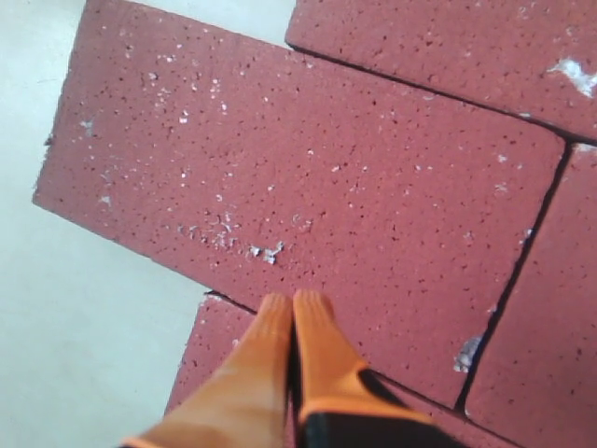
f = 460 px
(1) Before grasping the red brick @ column 534, row 392, does the gripper need to go left? True or false?
Solution: False
(2) Tell me the distance from the camera to the red brick @ column 534, row 392.
Solution: Relative to the camera, the red brick @ column 534, row 392 sits at a depth of 18.1 centimetres.
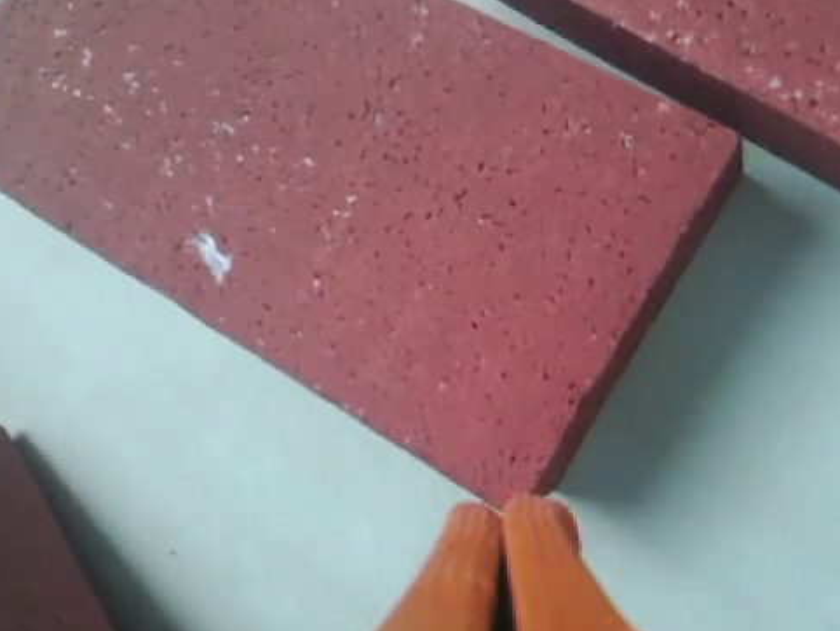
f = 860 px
(3) Before grasping the red brick @ column 455, row 215, does the gripper need to go left? True or false?
Solution: True
(4) Tell me the distance from the camera to the red brick @ column 455, row 215.
Solution: Relative to the camera, the red brick @ column 455, row 215 sits at a depth of 23.3 centimetres.
